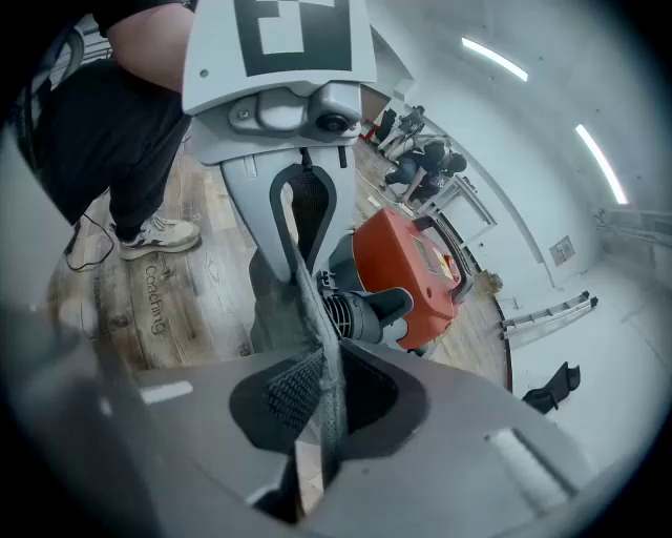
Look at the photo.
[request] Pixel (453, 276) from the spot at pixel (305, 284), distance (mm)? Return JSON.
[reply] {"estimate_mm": 305}
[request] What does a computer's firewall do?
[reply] It monitors network traffic and blocks connections that its rules don't allow.
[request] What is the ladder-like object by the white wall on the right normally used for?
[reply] Climbing to reach high places
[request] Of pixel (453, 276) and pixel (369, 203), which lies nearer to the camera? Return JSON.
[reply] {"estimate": "pixel (453, 276)"}
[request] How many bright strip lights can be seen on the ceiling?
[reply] There are two bright strip lights.
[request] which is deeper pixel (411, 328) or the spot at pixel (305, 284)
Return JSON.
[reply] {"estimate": "pixel (411, 328)"}
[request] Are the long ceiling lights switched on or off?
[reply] The ceiling lights are switched on.
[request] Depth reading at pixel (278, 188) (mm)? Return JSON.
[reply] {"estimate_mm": 99}
